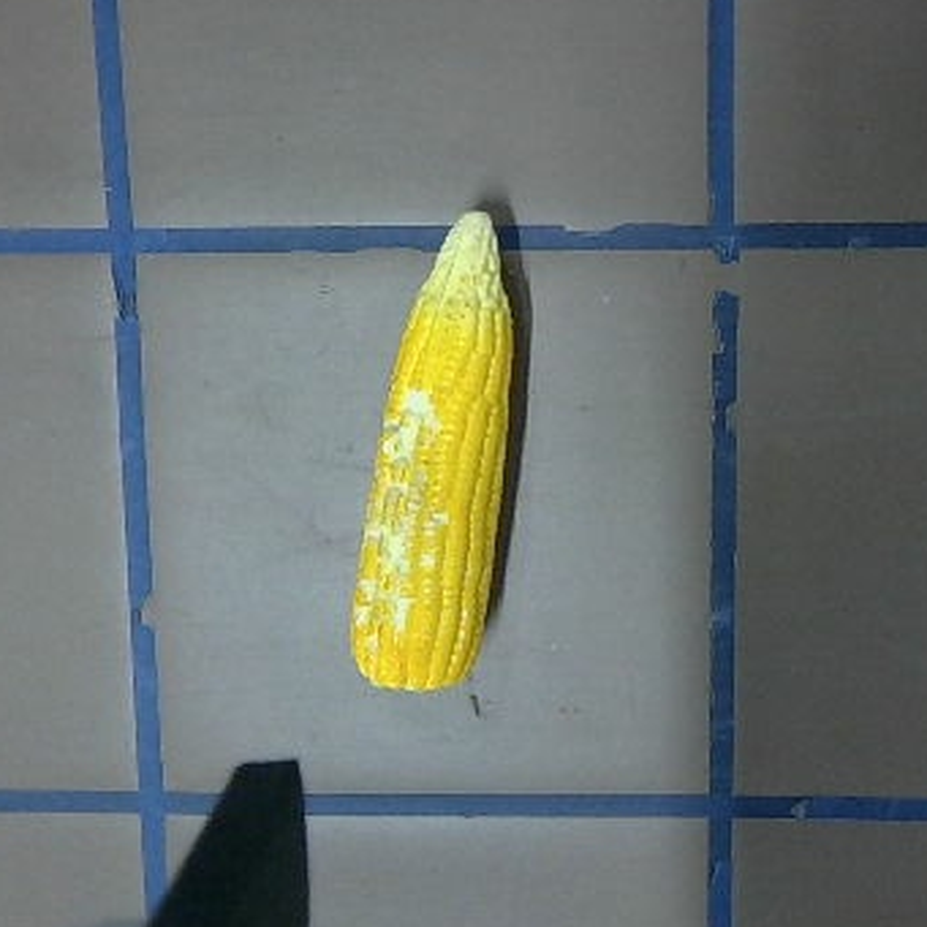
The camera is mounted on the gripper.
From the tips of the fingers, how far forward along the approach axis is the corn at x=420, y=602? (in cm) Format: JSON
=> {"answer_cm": 30.4}
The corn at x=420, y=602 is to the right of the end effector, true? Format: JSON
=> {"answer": false}
